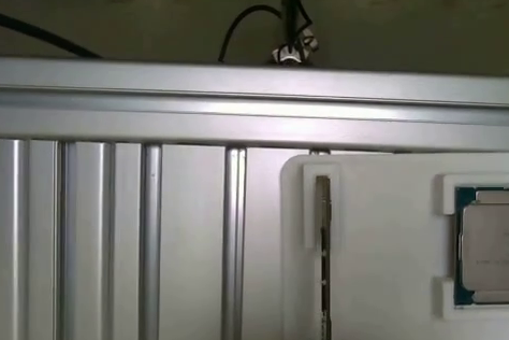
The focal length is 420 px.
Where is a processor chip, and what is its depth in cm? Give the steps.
Position in the image: (506, 226)
Opposite edges: (505, 189), (505, 302)
Size in the image = 302 − 189 = 113 px
Actual size ≈ 5.0 cm
Depth = focal length × actual size ÷ size in the image = 420 × 5.0 ÷ 113 = 18.6 cm
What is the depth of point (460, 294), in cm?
18.6
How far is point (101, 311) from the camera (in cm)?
20.1
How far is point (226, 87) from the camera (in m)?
0.199
